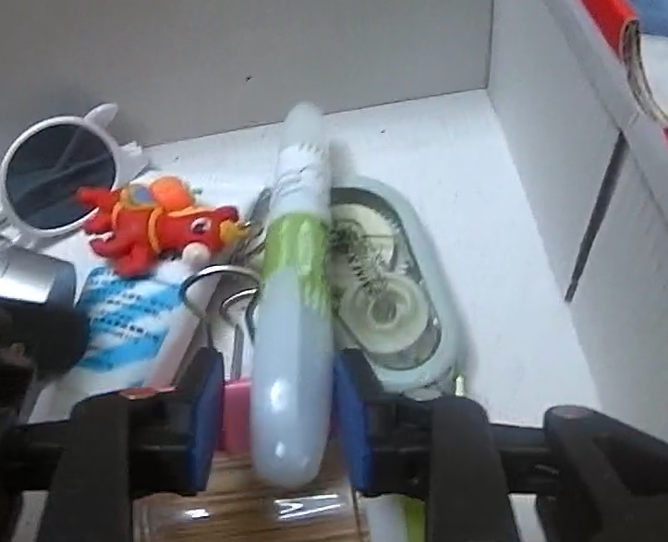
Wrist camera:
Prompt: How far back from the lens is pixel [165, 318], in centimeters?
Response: 20 centimeters.

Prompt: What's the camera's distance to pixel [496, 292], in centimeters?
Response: Its depth is about 22 centimeters.

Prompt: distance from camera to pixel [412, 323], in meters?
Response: Around 0.20 meters.

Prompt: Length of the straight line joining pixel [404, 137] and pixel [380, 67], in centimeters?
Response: Around 3 centimeters, point to point.

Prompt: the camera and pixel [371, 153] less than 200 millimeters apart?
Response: nope

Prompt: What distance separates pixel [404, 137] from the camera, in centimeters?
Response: Depth: 26 centimeters.

